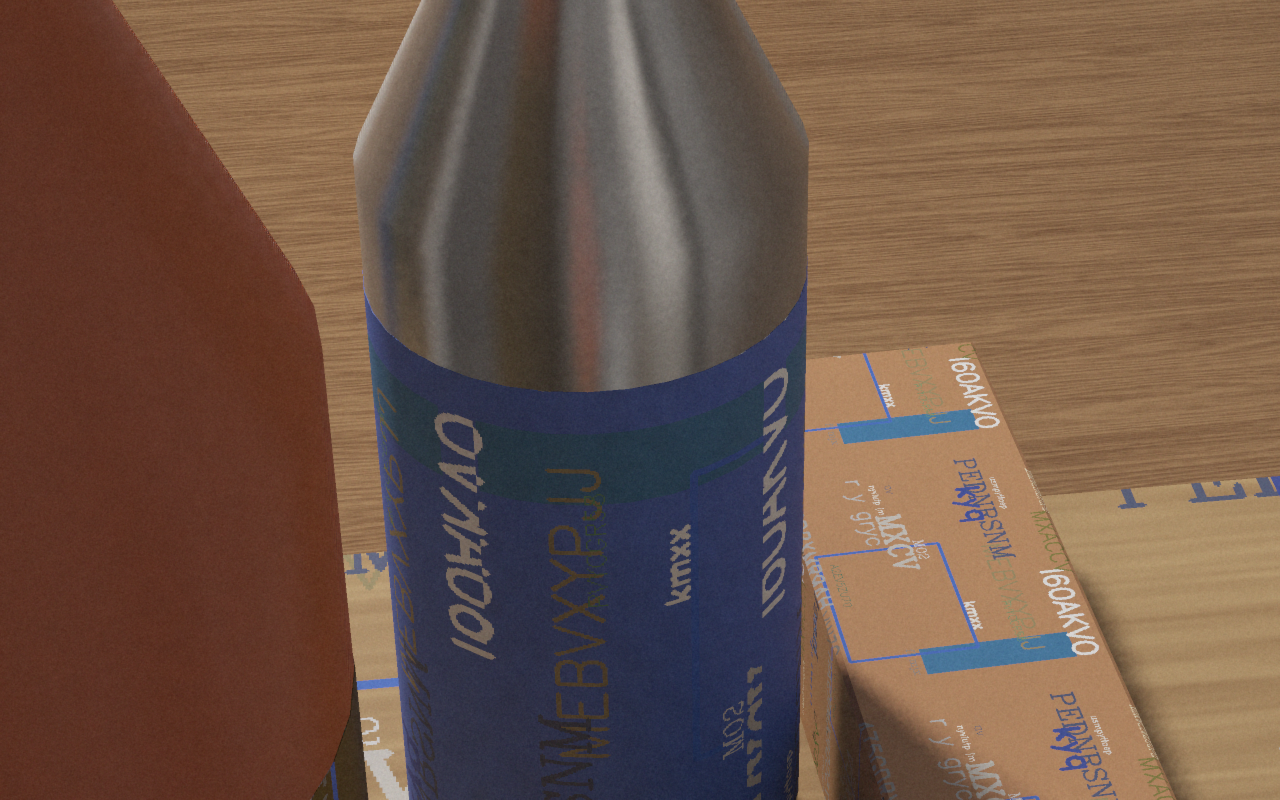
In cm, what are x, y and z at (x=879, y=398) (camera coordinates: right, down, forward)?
(4.1, 0.0, 50.0)

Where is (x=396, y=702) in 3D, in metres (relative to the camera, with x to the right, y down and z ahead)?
(-0.041, 0.051, 0.493)

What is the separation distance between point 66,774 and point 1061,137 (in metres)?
1.855

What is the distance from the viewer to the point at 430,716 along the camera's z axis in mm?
425

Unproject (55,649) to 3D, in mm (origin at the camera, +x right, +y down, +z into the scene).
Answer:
(-45, 19, 223)

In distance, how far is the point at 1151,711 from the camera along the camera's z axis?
48.8cm

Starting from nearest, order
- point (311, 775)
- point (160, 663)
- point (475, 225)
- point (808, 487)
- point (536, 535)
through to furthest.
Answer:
1. point (160, 663)
2. point (311, 775)
3. point (475, 225)
4. point (536, 535)
5. point (808, 487)

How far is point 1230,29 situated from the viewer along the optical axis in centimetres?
216.3

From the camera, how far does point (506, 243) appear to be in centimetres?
36.6

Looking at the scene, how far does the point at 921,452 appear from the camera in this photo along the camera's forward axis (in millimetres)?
487

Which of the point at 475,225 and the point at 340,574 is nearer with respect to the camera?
the point at 340,574

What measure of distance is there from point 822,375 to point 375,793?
10.6 centimetres

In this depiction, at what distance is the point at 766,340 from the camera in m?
0.386

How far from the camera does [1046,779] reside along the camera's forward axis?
42.3 centimetres

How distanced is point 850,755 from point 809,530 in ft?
0.141

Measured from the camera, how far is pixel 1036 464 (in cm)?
173.4

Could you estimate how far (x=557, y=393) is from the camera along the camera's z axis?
37.6 cm

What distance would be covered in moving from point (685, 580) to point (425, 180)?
68 millimetres

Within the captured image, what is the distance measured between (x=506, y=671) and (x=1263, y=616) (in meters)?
0.161

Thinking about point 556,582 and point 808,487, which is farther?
point 808,487

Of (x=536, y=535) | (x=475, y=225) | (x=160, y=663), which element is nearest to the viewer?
(x=160, y=663)

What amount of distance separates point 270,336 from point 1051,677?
0.226 m
